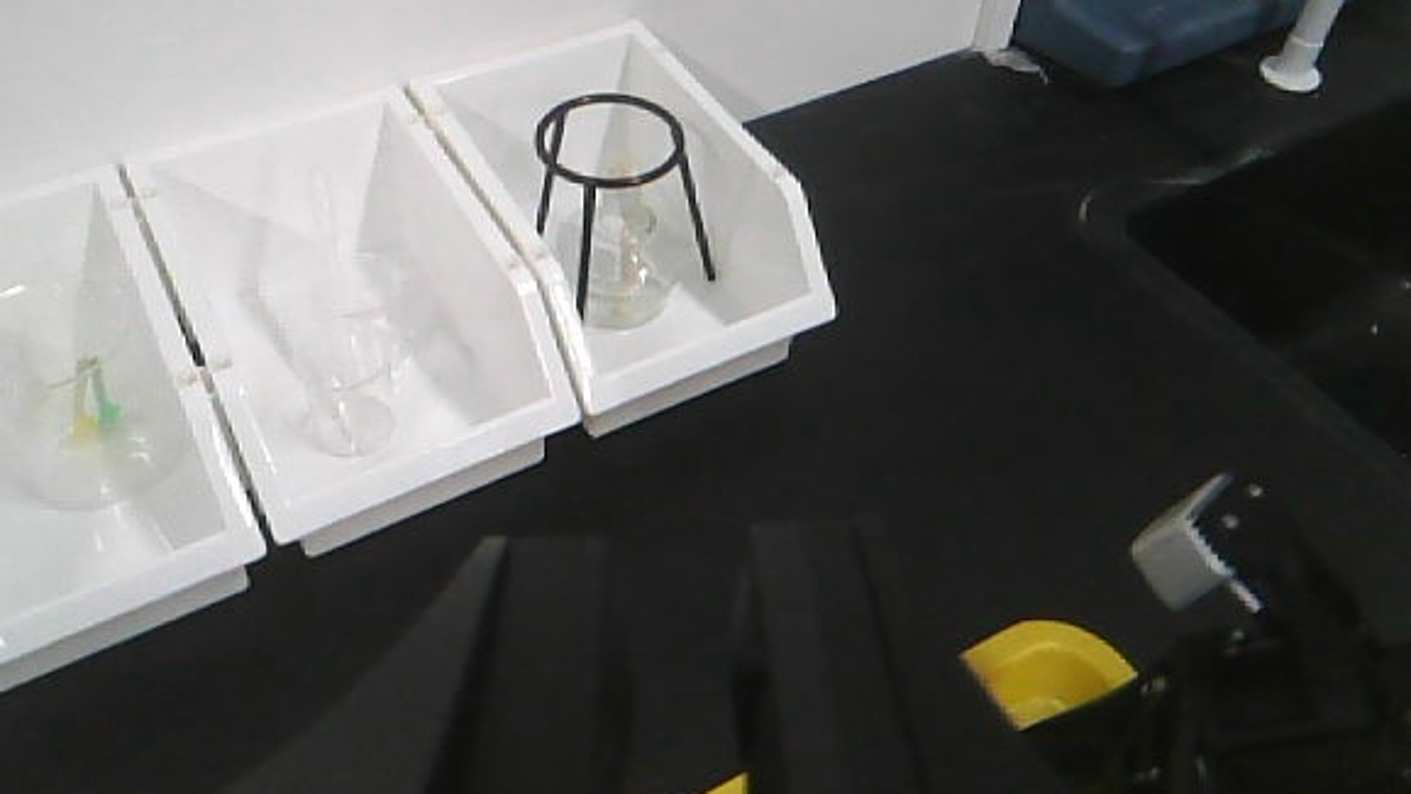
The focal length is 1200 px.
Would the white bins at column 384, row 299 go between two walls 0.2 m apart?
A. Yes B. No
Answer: A.
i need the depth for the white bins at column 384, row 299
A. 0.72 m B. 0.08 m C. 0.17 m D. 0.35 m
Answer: A.
